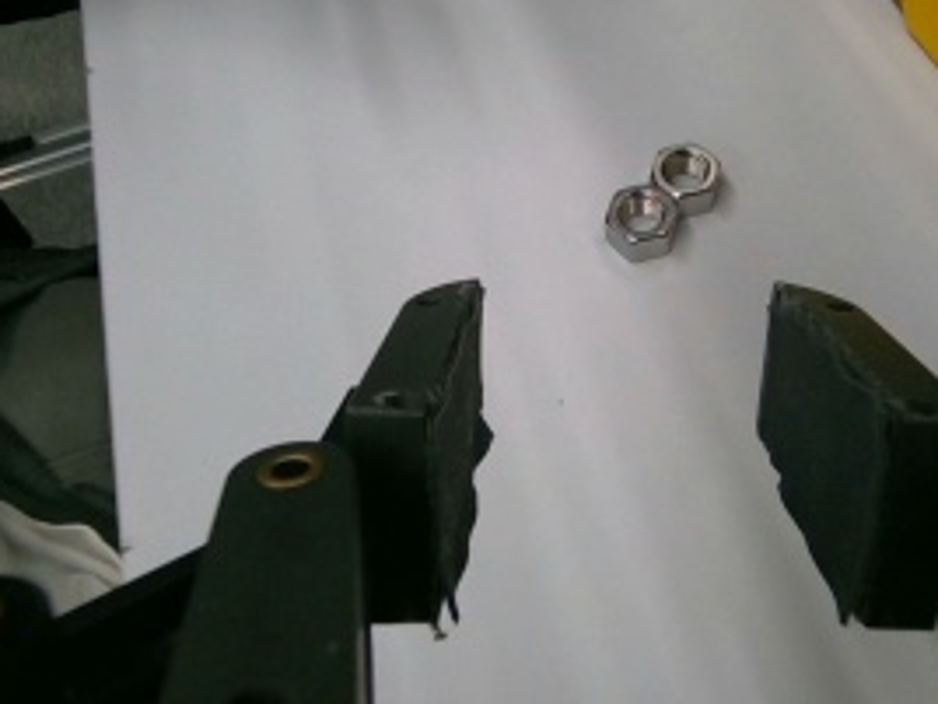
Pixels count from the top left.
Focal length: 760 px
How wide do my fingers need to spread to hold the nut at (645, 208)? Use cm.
2.1
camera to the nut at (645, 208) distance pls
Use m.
0.240
